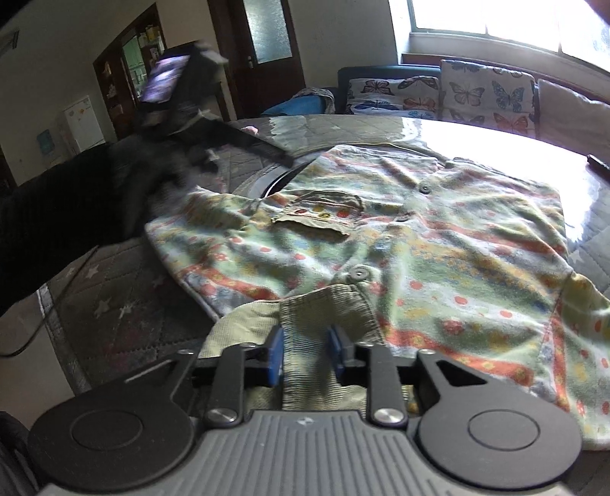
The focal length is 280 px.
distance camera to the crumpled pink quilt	no crumpled pink quilt in this image
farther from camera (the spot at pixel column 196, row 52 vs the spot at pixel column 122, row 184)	the spot at pixel column 122, row 184
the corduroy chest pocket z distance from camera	28.6 centimetres
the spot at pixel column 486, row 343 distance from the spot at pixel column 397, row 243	10.3 centimetres
